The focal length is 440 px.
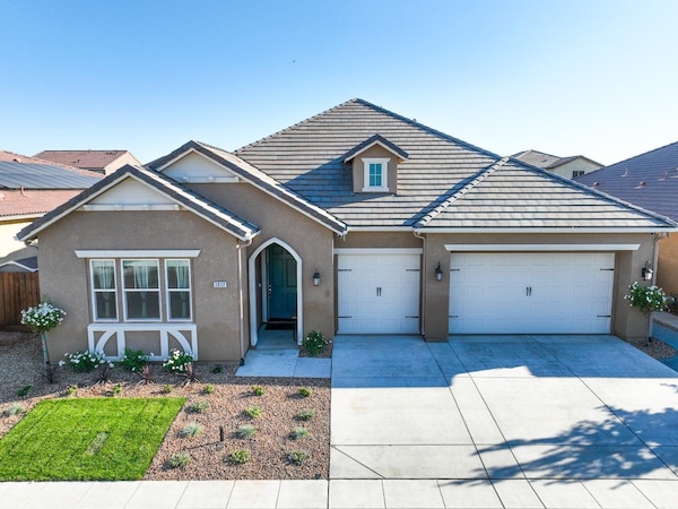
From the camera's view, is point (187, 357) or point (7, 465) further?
point (187, 357)

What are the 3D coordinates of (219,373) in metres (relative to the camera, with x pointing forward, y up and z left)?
(9.91, -2.68, 2.68)

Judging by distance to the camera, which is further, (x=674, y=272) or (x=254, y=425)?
(x=674, y=272)

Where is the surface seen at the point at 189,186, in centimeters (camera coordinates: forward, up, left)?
(1139, 178, 389)

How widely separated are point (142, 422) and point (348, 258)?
647 centimetres

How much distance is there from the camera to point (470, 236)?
11.6 metres

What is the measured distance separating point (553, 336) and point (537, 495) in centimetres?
713

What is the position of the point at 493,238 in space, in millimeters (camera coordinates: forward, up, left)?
(11659, 438, -4080)

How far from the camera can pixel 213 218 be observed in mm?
9635

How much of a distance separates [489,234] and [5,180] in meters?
18.5

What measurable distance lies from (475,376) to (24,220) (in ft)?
48.9

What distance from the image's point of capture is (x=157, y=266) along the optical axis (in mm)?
10168

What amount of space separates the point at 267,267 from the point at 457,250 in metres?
5.59

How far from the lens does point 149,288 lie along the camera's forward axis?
33.7ft

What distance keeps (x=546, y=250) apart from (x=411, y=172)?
14.8ft

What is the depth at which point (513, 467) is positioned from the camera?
6.68 meters

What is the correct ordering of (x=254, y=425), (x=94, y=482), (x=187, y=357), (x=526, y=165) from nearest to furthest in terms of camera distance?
(x=94, y=482) < (x=254, y=425) < (x=187, y=357) < (x=526, y=165)

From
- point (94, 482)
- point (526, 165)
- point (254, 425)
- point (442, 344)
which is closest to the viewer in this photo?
point (94, 482)

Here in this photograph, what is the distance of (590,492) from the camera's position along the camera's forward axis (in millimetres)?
6167

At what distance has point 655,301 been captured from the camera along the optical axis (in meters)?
11.3

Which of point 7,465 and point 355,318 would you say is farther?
point 355,318

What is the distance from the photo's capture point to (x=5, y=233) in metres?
13.9

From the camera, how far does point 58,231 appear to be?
9.95 m
